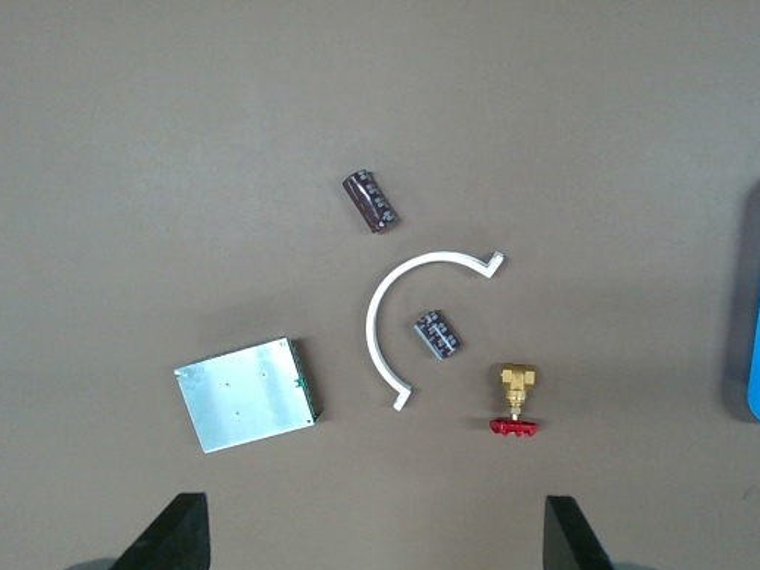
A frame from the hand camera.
1. Estimate the camera's range to the white curved bracket. Measure in millimetres.
590 mm
2. In this camera frame, is the white curved bracket above or below where the gripper is pointing, i.e. should it move up or down?
up
3. Looking at the image, how far left or right of the fingertips is the white curved bracket (millimetres)?
right: 51 mm
